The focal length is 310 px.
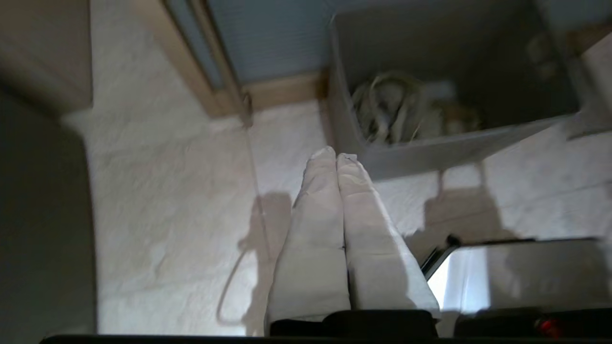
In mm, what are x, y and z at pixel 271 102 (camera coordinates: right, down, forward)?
(-84, -188, 799)

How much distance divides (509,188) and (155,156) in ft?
3.01

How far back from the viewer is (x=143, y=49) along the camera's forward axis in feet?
2.87

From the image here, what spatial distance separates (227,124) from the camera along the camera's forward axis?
81.8cm

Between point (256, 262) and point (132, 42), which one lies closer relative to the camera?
point (256, 262)

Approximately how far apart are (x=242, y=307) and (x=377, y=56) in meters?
0.64

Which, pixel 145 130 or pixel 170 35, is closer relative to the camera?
pixel 170 35

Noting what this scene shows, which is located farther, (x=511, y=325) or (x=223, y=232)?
(x=223, y=232)

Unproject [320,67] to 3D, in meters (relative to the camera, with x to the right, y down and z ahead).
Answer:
(0.036, -0.244, 0.696)

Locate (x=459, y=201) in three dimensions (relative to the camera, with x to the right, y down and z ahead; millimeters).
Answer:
(398, 66, 785)

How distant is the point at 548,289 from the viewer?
457 millimetres

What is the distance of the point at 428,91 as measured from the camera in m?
0.80

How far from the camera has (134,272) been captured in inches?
28.40

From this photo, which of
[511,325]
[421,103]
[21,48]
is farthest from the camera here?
[421,103]

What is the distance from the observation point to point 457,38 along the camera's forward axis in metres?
0.67

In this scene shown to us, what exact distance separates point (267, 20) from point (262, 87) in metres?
0.20

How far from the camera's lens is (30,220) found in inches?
21.54

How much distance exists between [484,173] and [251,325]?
2.269 ft

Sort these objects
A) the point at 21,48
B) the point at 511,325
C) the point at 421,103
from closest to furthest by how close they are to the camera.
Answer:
the point at 511,325 → the point at 21,48 → the point at 421,103

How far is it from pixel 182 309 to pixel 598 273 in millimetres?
770

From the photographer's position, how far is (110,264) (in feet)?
2.39

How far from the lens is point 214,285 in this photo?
710mm

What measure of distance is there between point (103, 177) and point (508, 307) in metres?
0.90
